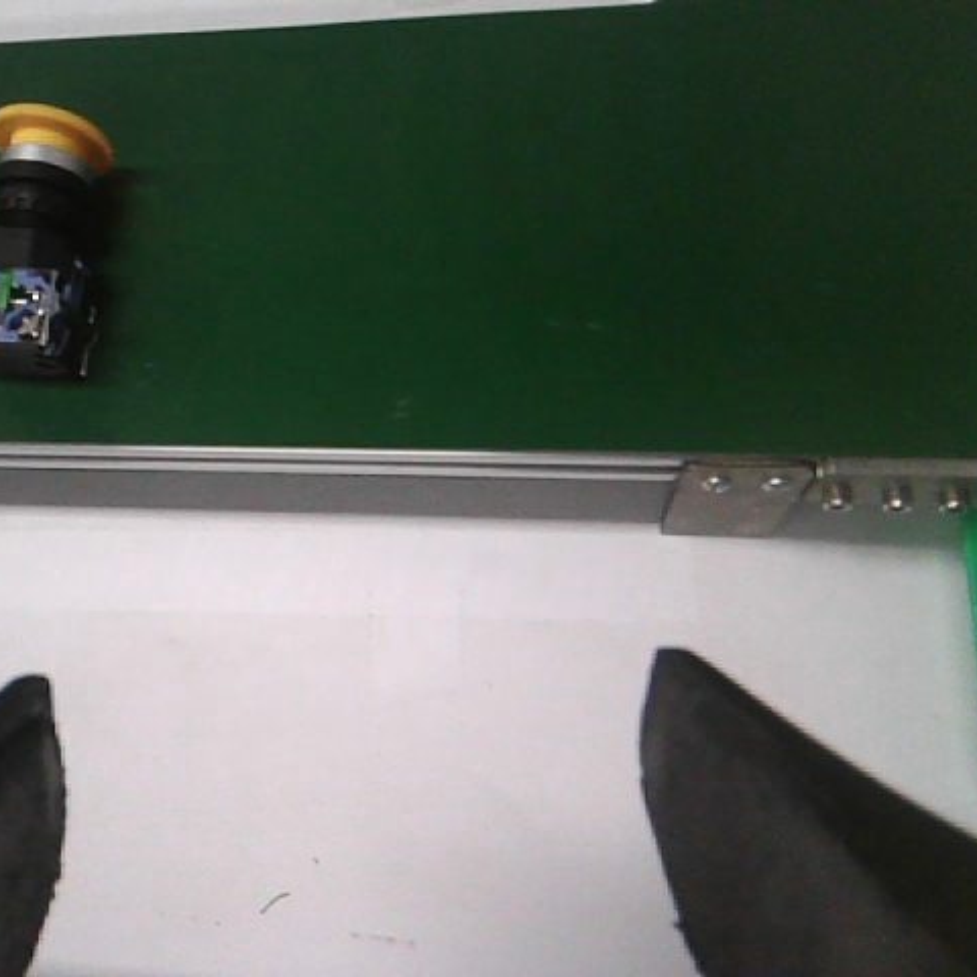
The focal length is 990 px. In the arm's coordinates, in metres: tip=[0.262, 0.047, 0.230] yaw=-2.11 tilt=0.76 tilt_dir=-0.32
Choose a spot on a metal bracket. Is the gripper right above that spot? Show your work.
Metal bracket: at (735, 497)
Spot straight below the gripper: (501, 814)
Offset right in the picture ≈ 0.076 m
Offset up in the picture ≈ 0.081 m
Picture right, in the arm's axes = (cos(yaw), sin(yaw)) = (cos(-2.11), sin(-2.11)) = (-0.513, -0.858)
Picture up, in the arm's axes = (-sin(yaw), cos(yaw)) = (0.858, -0.513)
Move = offset right · picture right + offset up · picture up = 0.076 · (-0.513, -0.858) + 0.081 · (0.858, -0.513) = (0.031, -0.107) m
Goal = tip + move = (0.262, 0.047) + (0.031, -0.107) = (0.293, -0.060) m
Distance to move = √(0.031² + (-0.107)²) = 0.111 m
Lined up (within 0.02 m)? 0.111 ≥ 0.02, so no
